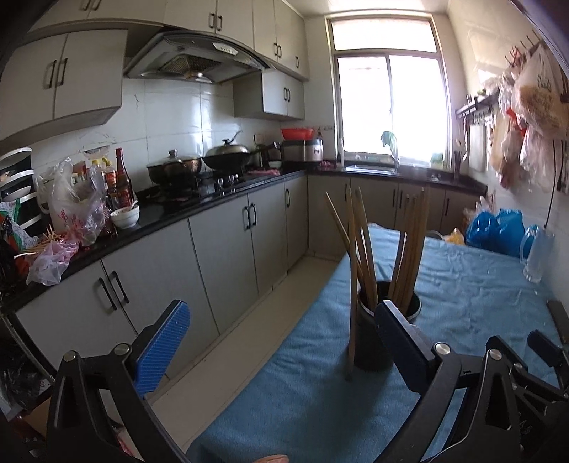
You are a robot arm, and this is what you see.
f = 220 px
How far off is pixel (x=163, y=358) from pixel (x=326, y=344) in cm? The direct distance between pixel (x=326, y=344) and pixel (x=163, y=358) works out to 26.3 centimetres.
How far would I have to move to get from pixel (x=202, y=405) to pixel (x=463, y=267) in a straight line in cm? The 3D distance between pixel (x=202, y=405) and pixel (x=463, y=267) comes to 111.8 centimetres.
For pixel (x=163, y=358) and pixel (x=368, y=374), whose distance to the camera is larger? Between pixel (x=163, y=358) and pixel (x=368, y=374), the more distant from the lens is pixel (x=368, y=374).
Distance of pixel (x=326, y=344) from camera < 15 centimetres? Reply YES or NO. NO
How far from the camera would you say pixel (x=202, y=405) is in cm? In camera coordinates, pixel (x=202, y=405) has a depth of 72.3 centimetres.
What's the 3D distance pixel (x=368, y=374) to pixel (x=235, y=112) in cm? In the real scene, pixel (x=368, y=374) and pixel (x=235, y=112) are separated by 187.1 centimetres, point to point.
